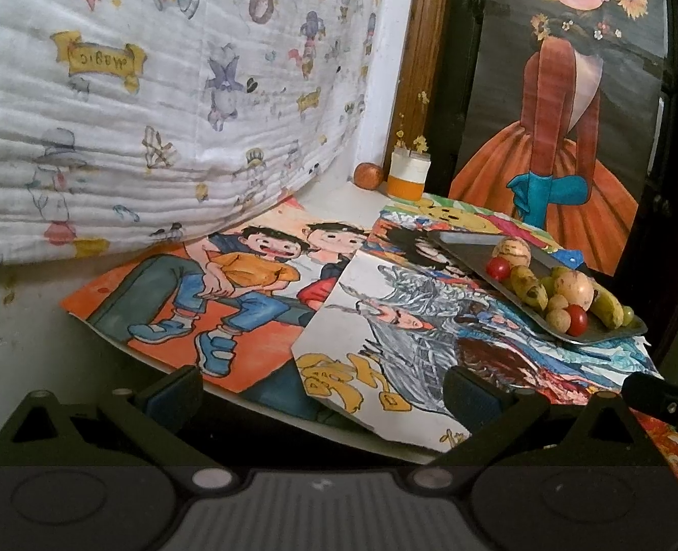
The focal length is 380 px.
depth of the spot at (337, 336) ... 24.5 centimetres.
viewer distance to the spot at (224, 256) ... 32.8 centimetres.
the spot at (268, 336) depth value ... 23.2 centimetres.
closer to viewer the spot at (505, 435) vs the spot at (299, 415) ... The spot at (505, 435).
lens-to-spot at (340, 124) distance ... 56.8 centimetres.
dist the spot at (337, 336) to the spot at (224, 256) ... 14.3 centimetres.
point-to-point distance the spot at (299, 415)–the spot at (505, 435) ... 12.4 centimetres.
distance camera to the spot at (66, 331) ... 20.4 centimetres.
